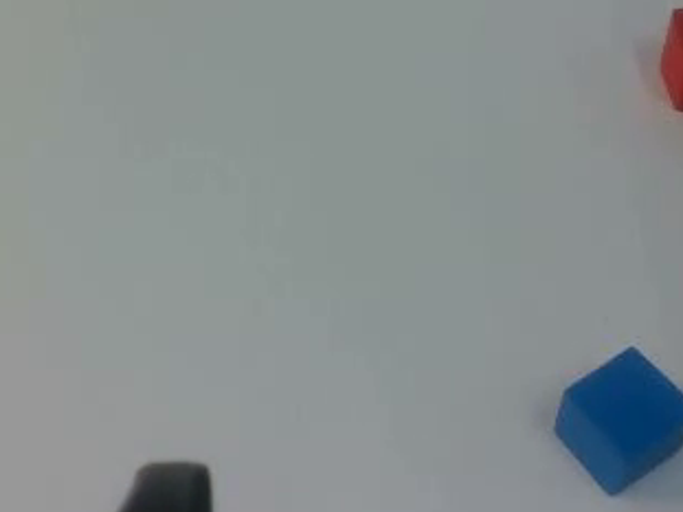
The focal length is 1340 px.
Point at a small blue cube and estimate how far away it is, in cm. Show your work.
Position in the image: (622, 420)
Edge pixels: (577, 459), (668, 380)
Size in the image = √((668 − 577)² + (459 − 380)²) = 121 px
True size ≈ 3.8 cm
Depth = focal length × true size / size in the image = 1340 × 3.8 / 121 = 42.1 cm
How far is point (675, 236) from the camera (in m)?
0.489
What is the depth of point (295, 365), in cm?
46.3
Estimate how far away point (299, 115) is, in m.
0.538
